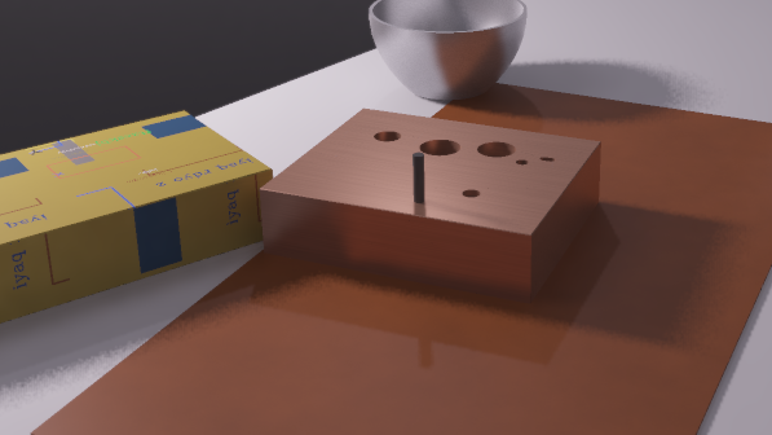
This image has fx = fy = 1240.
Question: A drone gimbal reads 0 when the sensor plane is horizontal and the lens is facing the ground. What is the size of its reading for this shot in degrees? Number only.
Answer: 64

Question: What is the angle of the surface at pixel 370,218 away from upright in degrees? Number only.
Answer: 0

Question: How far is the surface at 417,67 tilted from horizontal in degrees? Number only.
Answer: 67

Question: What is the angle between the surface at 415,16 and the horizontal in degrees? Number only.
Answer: 76

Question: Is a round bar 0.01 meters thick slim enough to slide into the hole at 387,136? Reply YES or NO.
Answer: YES.

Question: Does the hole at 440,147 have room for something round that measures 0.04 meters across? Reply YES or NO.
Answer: NO.

